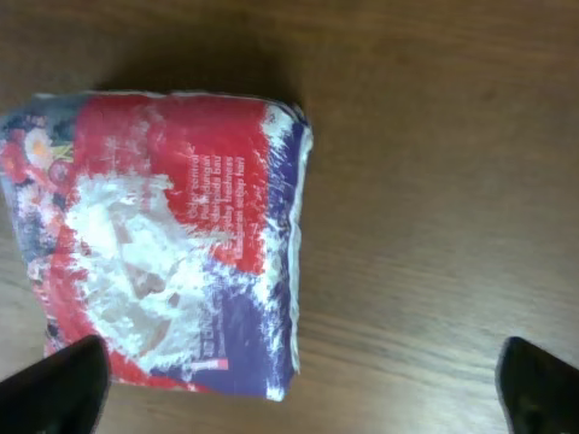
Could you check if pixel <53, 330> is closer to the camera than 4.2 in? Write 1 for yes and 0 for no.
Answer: 0
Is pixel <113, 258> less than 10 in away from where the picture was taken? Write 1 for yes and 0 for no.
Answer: 1
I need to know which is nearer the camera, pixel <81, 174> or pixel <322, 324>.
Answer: pixel <81, 174>
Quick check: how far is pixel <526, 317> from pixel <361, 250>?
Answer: 3.7 in
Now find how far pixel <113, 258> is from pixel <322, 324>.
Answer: 4.7 in
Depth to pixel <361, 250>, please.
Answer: 8.1 in
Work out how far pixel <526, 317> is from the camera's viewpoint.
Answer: 7.9 in
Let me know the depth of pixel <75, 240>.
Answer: 6.4 in
